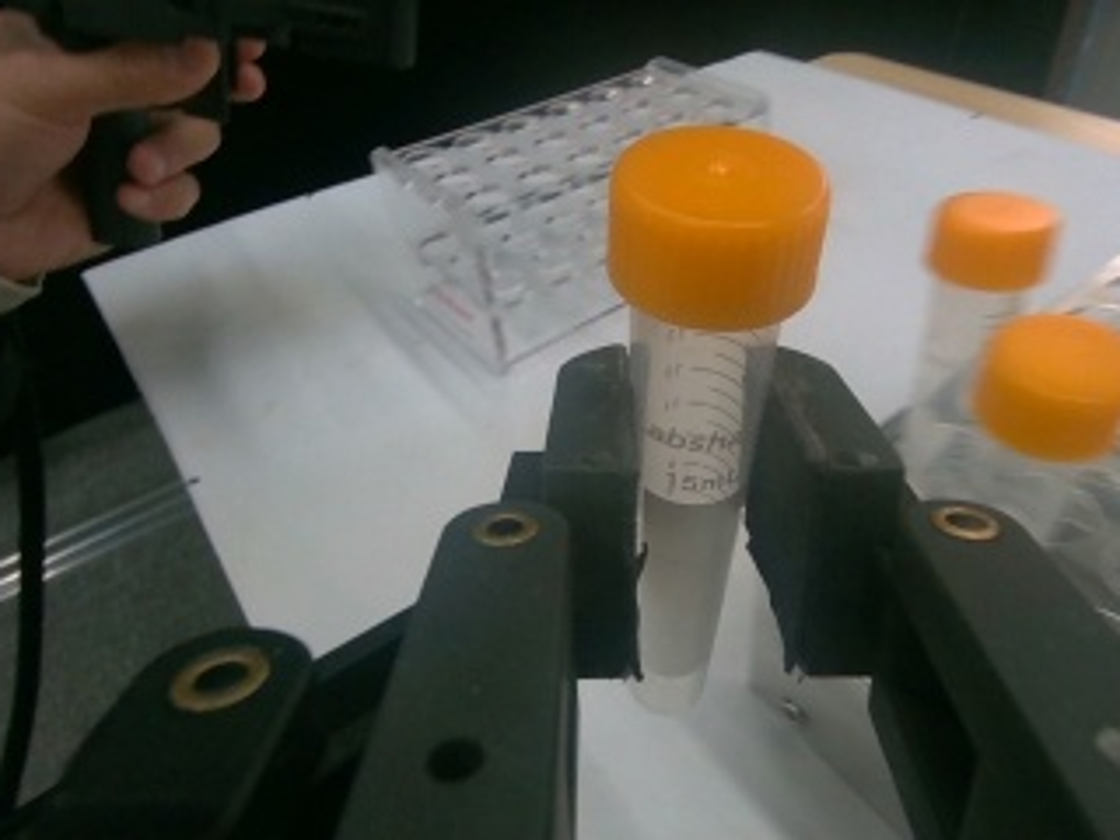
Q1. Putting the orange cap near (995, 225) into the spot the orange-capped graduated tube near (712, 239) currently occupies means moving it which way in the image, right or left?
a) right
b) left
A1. b)

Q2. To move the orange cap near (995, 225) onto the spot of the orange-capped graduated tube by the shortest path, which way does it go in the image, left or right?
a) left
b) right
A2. a)

